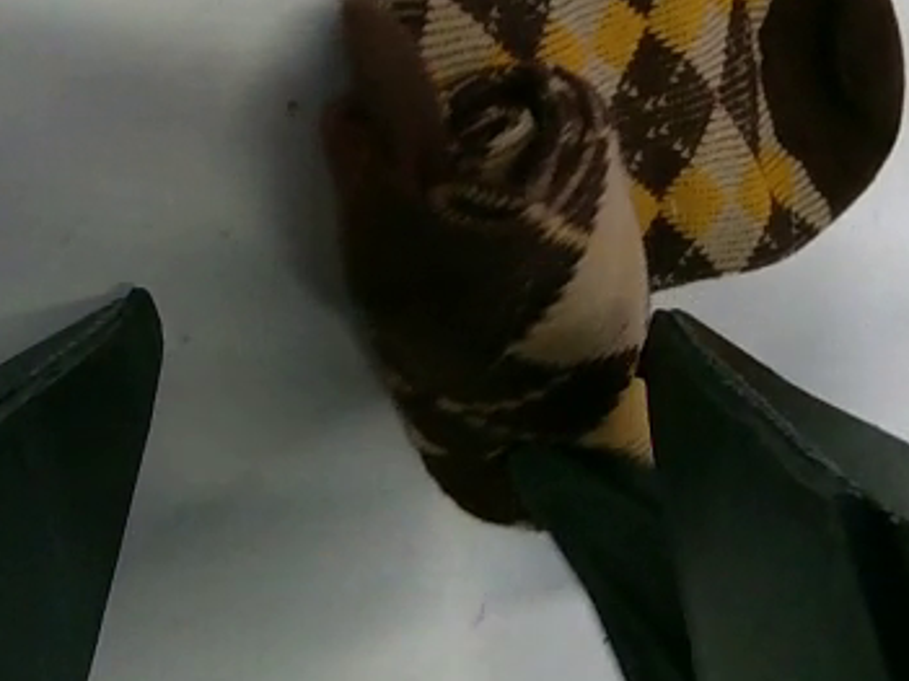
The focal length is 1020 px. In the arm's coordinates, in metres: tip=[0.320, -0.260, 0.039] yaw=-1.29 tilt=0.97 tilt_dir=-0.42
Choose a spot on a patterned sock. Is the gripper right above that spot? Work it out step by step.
Patterned sock: pixel (495, 213)
Spot straight below the gripper: (366, 314)
Offset right in the picture ≈ 0.006 m
Offset up in the picture ≈ 0.018 m
Picture right, in the arm's axes = (cos(yaw), sin(yaw)) = (cos(-1.29), sin(-1.29)) = (0.277, -0.961)
Picture up, in the arm's axes = (-sin(yaw), cos(yaw)) = (0.961, 0.277)
Move = offset right × picture right + offset up × picture up = 0.006 × (0.277, -0.961) + 0.018 × (0.961, 0.277) = (0.019, -0.001) m
New position = tip + move = (0.320, -0.260) + (0.019, -0.001) = (0.339, -0.261) m
Length of the move = √(0.019² + (-0.001)²) = 0.019 m
Lined up (within 0.02 m)? 0.019 < 0.02, so yes
